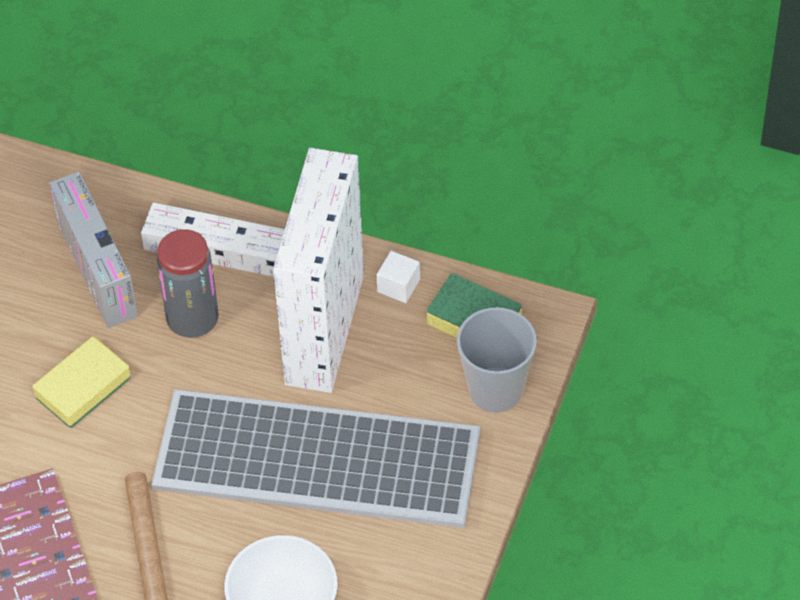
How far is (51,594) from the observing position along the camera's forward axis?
308.5 centimetres

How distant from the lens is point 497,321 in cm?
319.7

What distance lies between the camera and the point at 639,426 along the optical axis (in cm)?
413.8

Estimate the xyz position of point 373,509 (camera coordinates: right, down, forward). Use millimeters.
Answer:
(-30, 235, 3140)

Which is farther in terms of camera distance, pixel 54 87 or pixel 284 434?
pixel 54 87

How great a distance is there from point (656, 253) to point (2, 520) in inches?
58.33

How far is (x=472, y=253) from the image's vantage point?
14.179 feet

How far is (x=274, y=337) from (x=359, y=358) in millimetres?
105

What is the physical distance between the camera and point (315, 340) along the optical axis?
3.160 meters

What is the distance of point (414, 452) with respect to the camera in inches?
125.12

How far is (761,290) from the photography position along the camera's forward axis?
4.272 m

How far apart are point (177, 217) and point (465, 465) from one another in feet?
1.573

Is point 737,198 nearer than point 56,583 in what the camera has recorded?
No

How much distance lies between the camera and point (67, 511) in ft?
10.316

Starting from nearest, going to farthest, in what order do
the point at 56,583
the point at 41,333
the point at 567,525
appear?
the point at 56,583, the point at 41,333, the point at 567,525

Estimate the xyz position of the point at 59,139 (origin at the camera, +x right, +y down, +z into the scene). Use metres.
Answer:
(-0.544, -0.256, 4.464)

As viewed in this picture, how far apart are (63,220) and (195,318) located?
21.1 centimetres

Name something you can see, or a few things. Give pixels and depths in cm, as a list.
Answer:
- jar (187, 283): 319.4 cm
- box (219, 236): 333.1 cm
